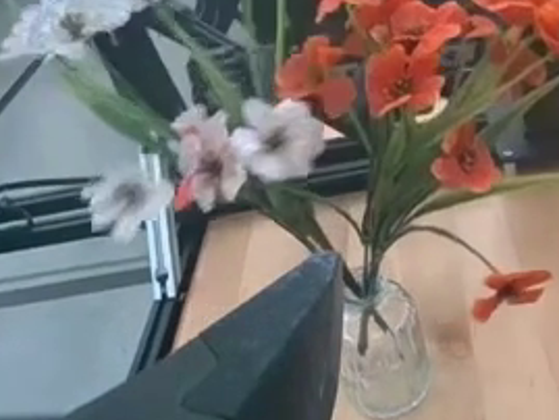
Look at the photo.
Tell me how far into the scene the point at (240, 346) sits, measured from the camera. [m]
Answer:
0.074
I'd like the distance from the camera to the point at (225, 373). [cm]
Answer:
6.8
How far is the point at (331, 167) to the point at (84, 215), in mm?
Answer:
257
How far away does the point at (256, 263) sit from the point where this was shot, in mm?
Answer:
607
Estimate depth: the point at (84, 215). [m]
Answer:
0.720
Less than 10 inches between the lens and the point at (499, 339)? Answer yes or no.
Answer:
no
